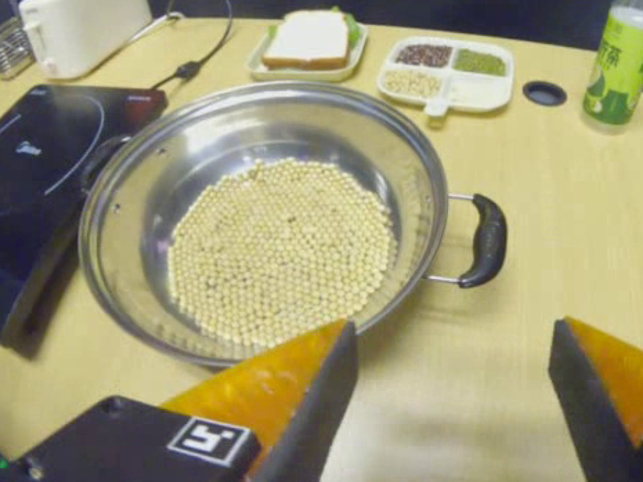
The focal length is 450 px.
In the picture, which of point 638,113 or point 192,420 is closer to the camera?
point 192,420

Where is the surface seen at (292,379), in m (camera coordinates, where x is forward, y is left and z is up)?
(0.119, 0.010, -0.043)

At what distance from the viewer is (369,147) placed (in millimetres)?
372

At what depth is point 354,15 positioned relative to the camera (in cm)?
71.1

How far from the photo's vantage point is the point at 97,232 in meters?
0.318

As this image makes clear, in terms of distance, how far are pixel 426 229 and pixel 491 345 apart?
10.3 centimetres

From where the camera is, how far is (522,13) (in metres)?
0.600

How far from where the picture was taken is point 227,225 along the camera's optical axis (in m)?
0.388

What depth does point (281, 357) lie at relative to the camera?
0.133 metres

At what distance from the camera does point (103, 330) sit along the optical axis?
343mm

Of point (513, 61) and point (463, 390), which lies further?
point (513, 61)

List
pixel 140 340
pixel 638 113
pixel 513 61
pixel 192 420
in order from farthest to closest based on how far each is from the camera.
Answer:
pixel 513 61 → pixel 638 113 → pixel 140 340 → pixel 192 420

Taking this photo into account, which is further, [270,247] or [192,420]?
[270,247]

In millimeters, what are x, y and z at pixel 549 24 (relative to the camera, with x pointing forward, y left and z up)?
(597, -372, 415)

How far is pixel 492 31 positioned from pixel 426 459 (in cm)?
73.4

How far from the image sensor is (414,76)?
0.486 metres

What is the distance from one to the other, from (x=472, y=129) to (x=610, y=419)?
409 mm

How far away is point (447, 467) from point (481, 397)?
0.198ft

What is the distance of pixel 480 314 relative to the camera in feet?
1.001

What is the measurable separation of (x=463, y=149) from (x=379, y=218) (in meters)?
0.129

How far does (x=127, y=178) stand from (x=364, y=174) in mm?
208

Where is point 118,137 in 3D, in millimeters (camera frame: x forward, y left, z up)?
(416, 216, 105)

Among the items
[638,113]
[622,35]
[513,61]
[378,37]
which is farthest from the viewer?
[378,37]
